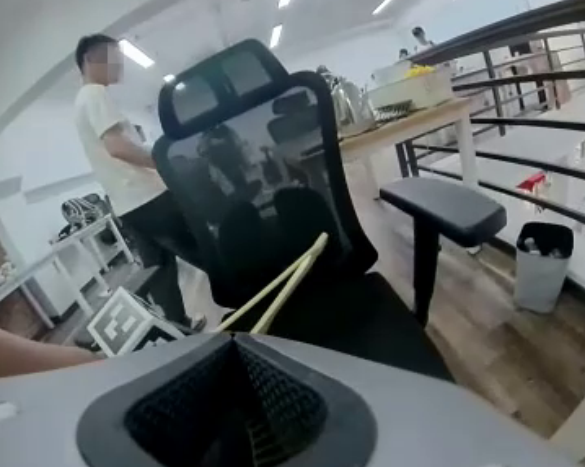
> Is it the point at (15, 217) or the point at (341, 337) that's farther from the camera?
point at (15, 217)
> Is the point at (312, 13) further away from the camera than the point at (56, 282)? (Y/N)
Y
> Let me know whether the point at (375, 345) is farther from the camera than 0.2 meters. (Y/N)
Y
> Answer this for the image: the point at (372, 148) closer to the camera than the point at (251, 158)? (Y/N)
N
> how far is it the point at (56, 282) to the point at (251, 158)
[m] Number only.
2.833
